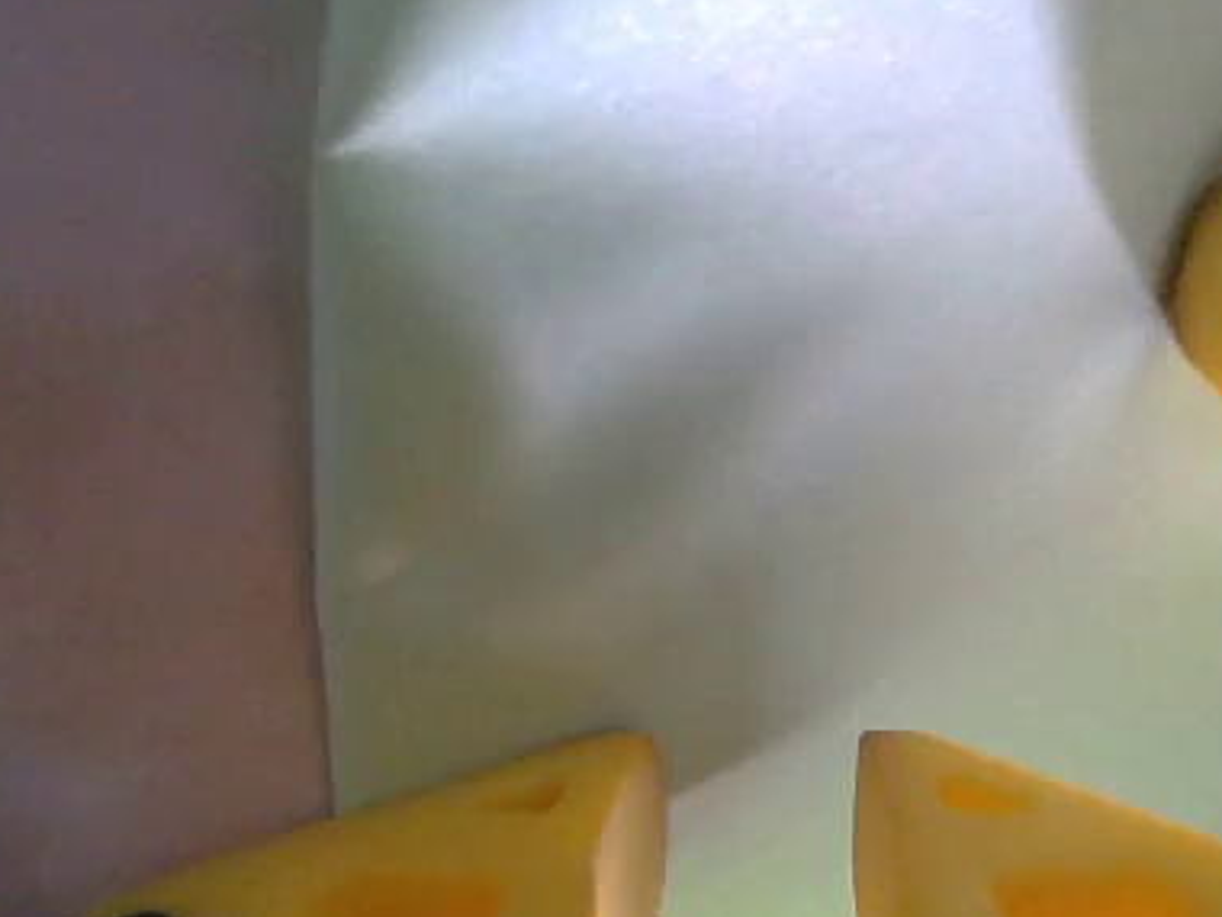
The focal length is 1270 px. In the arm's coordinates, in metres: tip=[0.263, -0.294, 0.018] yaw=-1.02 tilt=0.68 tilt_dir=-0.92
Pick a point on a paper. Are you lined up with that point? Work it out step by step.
Paper: pixel (757, 191)
Where the gripper would land if lowered straight down: (711, 760)
Error right in the image: about 0.003 m
Error up in the image: about 0.045 m
Image right, in the arm's axes = (cos(yaw), sin(yaw)) = (cos(-1.02), sin(-1.02)) = (0.523, -0.852)
Image up, in the arm's axes = (-sin(yaw), cos(yaw)) = (0.852, 0.523)
Move = error right * image right + error up * image up = 0.003 * (0.523, -0.852) + 0.045 * (0.852, 0.523) = (0.040, 0.021) m
Target = tip + move = (0.263, -0.294) + (0.040, 0.021) = (0.303, -0.273) m
Distance to move = sqrt(0.040^2 + 0.021^2) = 0.045 m
Lined up (within 0.02 m)? 0.045 >= 0.02, so no
